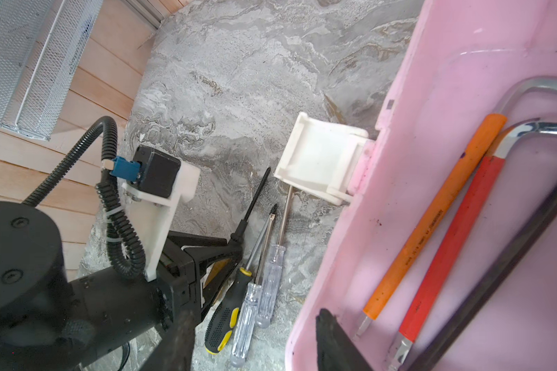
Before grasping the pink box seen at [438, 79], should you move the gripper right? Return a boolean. true
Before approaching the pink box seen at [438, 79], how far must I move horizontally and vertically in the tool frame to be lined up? 0.157 metres to the right / 0.079 metres up
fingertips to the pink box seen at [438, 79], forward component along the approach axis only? 0.145 metres
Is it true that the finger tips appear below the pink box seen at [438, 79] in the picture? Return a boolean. true
